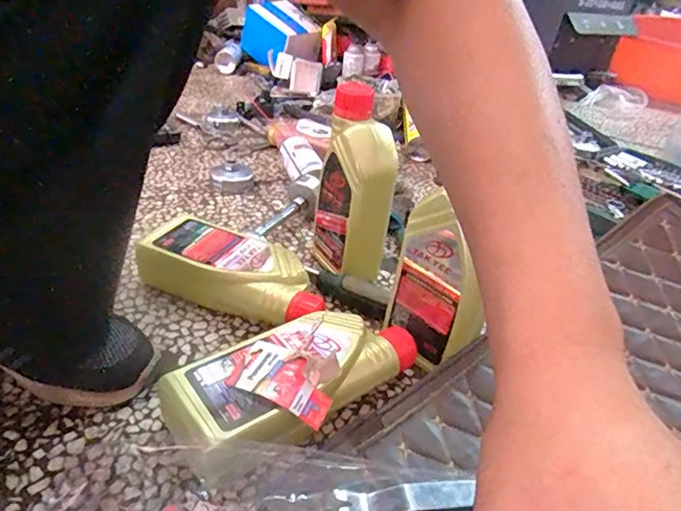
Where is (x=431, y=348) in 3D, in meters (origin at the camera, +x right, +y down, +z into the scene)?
(0.097, 0.100, 0.526)

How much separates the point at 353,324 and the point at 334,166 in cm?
21.8

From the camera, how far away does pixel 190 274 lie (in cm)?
59.8

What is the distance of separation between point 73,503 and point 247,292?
25.9 cm

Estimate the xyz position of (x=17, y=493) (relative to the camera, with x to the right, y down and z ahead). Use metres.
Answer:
(-0.257, 0.189, 0.383)

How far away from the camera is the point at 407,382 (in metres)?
0.54

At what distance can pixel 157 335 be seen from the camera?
21.56 inches

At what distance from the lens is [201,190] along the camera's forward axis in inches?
33.34

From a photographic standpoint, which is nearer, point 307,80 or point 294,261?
point 294,261

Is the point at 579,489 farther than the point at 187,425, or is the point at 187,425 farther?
the point at 187,425

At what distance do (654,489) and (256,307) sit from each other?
45.1cm

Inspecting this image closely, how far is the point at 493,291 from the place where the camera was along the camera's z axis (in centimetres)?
21.9

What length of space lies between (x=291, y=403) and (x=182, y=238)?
0.956 feet

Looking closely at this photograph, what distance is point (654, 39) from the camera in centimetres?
179.1

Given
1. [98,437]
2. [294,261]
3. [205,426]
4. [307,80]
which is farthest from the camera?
[307,80]

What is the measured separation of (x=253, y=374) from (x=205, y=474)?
0.09m

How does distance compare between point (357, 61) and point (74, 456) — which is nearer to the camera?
point (74, 456)

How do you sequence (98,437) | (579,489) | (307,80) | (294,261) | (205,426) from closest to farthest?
1. (579,489)
2. (205,426)
3. (98,437)
4. (294,261)
5. (307,80)

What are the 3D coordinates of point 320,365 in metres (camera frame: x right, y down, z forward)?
(-0.018, 0.099, 0.437)

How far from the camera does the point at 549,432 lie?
0.17 meters

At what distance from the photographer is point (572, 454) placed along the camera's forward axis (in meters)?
0.17

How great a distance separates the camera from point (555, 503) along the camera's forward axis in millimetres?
159

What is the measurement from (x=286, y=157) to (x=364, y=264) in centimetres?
33.0
